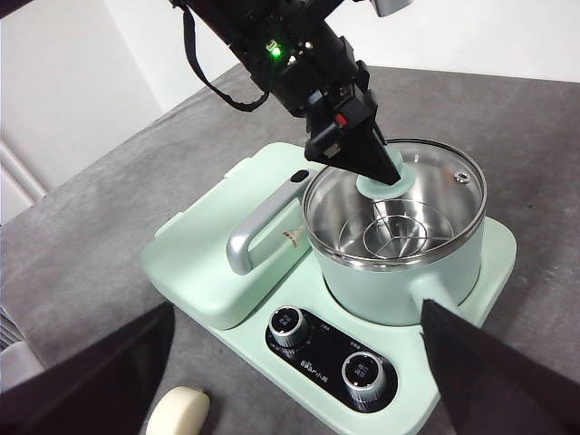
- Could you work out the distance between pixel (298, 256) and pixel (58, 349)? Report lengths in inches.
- 13.4 inches
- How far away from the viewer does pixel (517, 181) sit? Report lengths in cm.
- 52.1 centimetres
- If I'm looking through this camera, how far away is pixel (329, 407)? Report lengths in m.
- 0.328 metres
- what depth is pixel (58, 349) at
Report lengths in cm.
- 52.3 centimetres
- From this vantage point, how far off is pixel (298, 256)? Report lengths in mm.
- 445 millimetres
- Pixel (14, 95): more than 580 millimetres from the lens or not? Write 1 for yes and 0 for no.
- 1
